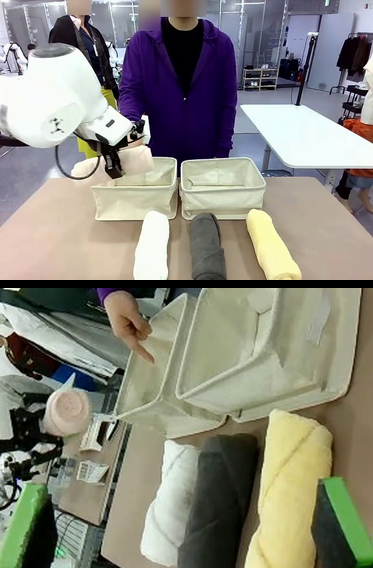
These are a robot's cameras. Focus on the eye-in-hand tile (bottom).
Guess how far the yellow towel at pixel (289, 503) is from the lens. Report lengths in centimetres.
It's about 50.4 cm away.
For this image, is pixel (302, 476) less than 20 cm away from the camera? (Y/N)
N
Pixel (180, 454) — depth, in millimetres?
Around 807 mm.
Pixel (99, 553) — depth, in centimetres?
The depth is 211.6 cm.
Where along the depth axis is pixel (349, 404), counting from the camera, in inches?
About 21.5 in from the camera.
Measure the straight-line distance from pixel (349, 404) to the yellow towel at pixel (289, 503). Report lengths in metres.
I get 0.145 m.
